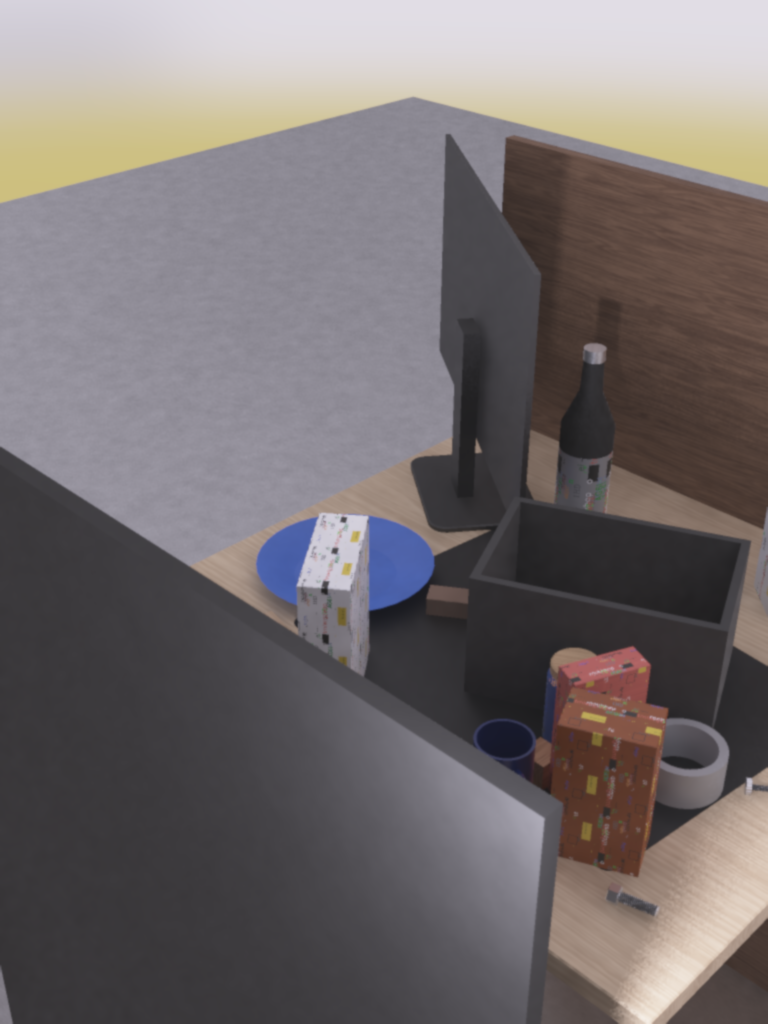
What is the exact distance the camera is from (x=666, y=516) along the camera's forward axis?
2014 millimetres

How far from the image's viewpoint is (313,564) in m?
1.526

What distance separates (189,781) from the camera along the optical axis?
4.142 ft

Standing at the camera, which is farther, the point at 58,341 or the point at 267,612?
the point at 58,341

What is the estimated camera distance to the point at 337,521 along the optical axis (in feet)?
5.269

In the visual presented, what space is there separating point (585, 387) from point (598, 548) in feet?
0.805

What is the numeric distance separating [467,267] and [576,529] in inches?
18.92

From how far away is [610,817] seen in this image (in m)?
1.368

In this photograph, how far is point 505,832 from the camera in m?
0.932

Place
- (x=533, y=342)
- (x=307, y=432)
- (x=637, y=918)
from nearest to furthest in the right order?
(x=637, y=918), (x=533, y=342), (x=307, y=432)

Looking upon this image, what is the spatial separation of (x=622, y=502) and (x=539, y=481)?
0.136 meters

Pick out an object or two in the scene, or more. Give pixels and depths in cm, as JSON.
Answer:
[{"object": "bottle", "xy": [586, 440], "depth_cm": 183.9}]

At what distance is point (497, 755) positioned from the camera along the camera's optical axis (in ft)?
4.859

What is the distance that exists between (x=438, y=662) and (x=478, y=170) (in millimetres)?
5050

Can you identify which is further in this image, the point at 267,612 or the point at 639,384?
the point at 639,384

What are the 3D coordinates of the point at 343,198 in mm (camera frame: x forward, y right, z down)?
(6034, -183, -1414)

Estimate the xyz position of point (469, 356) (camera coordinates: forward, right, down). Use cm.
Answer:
(191.6, 12.2, -22.3)

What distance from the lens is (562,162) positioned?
1.996 meters
